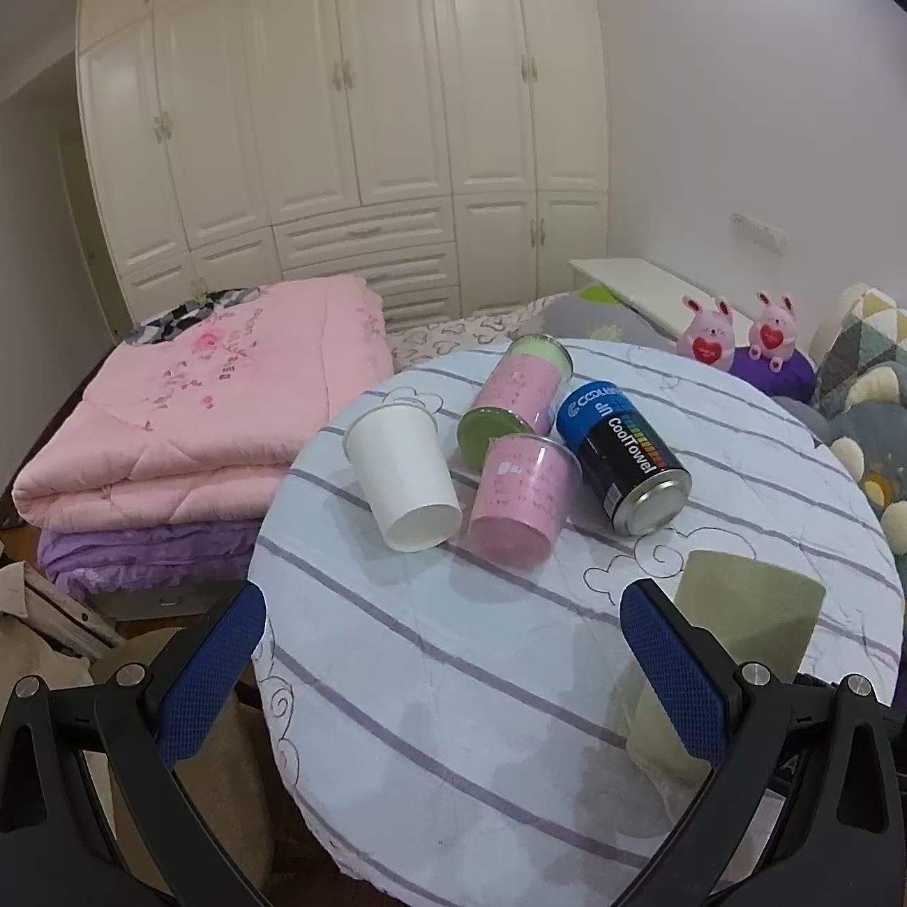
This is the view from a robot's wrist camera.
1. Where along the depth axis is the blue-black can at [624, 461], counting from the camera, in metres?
0.262 metres.
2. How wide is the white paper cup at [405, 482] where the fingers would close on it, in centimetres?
6.0 centimetres.
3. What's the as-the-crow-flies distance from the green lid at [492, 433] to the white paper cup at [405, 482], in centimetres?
8.1 centimetres.
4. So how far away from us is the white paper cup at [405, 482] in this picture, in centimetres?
26.5 centimetres.
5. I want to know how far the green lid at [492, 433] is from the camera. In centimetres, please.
30.9 centimetres.
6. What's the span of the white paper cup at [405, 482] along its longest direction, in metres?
0.104 metres.
